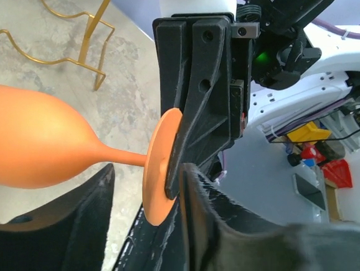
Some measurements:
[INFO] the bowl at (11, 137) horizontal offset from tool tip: Left by 0.096 m.
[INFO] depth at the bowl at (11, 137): 0.178 m.
